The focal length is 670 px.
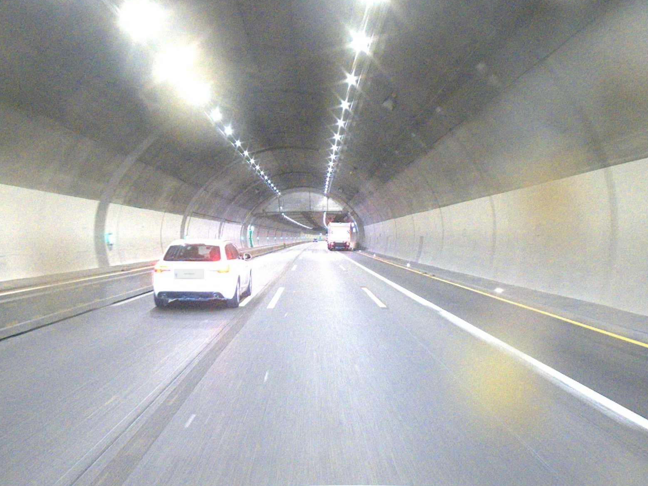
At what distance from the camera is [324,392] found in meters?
6.72

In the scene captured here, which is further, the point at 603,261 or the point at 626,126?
the point at 603,261

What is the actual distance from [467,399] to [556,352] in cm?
322

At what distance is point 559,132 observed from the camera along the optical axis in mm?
16911

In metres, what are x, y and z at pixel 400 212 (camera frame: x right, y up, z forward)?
(5.73, 2.19, 50.13)

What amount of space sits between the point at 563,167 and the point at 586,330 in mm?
7121

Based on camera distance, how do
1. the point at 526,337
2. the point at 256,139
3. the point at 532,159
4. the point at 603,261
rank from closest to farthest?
the point at 526,337
the point at 603,261
the point at 532,159
the point at 256,139

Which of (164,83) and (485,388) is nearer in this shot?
(485,388)

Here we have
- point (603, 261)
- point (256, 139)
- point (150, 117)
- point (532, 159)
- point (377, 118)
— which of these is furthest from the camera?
point (256, 139)

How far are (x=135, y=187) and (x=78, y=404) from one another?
30.5 meters

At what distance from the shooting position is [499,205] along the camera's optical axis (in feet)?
80.1

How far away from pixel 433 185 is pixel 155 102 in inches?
573

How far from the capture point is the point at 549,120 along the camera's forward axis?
17054 mm

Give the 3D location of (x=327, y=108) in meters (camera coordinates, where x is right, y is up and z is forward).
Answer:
(0.18, 6.59, 34.51)

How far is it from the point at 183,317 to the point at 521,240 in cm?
1303

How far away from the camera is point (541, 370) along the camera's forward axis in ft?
26.3

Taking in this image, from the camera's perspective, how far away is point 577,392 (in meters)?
6.84

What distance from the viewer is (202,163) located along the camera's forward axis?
1732 inches

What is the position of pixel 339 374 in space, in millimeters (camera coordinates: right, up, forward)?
(175, -1424, 7663)

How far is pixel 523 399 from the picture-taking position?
21.5 ft

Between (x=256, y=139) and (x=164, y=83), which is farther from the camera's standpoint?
(x=256, y=139)

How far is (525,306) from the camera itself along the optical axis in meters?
15.4

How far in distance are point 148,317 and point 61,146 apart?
13.1 metres
